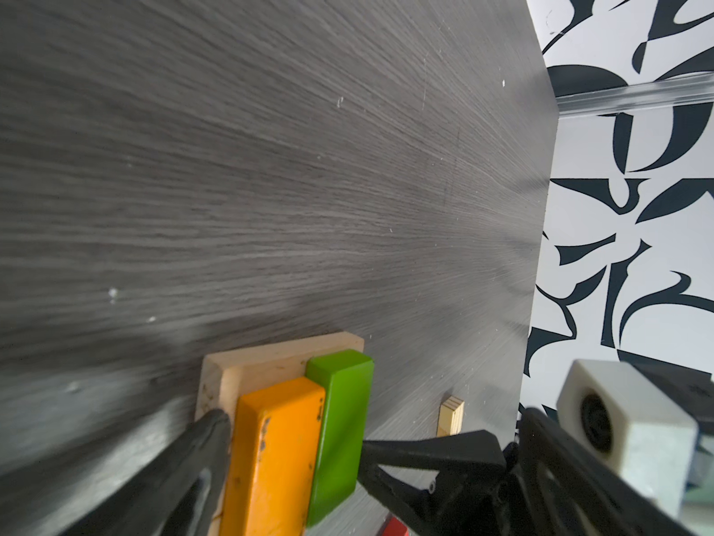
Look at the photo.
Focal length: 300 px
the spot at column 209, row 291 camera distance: 11 cm
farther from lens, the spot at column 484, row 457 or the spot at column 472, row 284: The spot at column 472, row 284
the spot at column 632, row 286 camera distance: 59 cm
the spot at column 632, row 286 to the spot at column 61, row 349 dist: 82 cm
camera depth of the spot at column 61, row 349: 8 cm
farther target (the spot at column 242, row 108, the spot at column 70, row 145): The spot at column 242, row 108
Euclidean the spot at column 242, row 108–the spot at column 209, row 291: 6 cm
